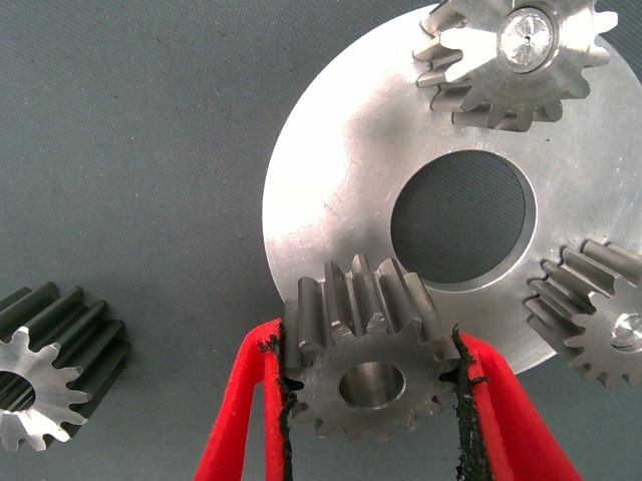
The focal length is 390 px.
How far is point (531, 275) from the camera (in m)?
0.14
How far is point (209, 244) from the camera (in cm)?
14.3
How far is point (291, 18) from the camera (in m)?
0.12
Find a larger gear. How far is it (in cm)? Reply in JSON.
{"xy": [507, 59], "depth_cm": 9.5}
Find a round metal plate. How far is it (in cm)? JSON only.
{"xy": [362, 130], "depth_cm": 12.6}
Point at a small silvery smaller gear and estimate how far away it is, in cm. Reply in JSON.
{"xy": [587, 306], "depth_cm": 12.2}
